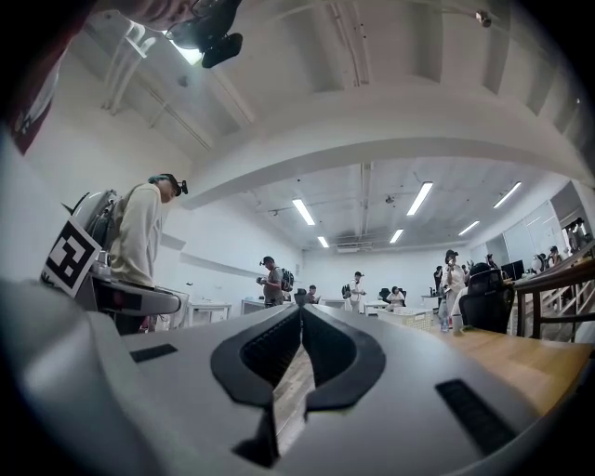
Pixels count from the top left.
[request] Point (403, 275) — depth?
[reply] 4.94 meters.
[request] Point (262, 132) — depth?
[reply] 1.45 meters.
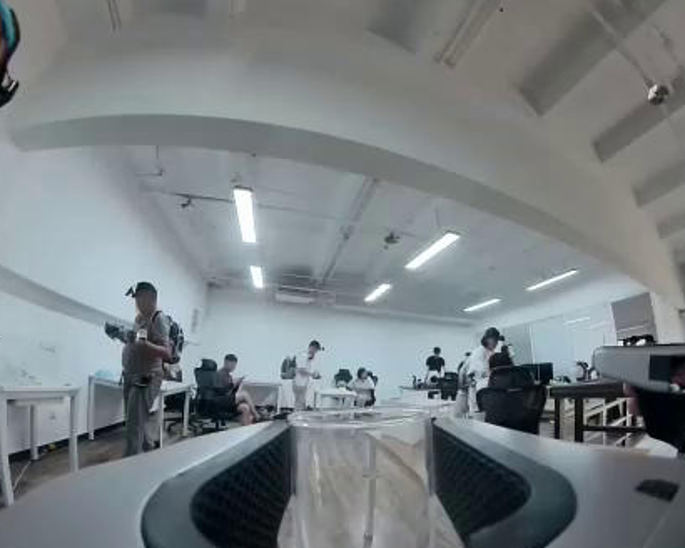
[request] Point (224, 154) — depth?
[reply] 2.74 meters.
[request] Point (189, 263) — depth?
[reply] 4.77 meters.
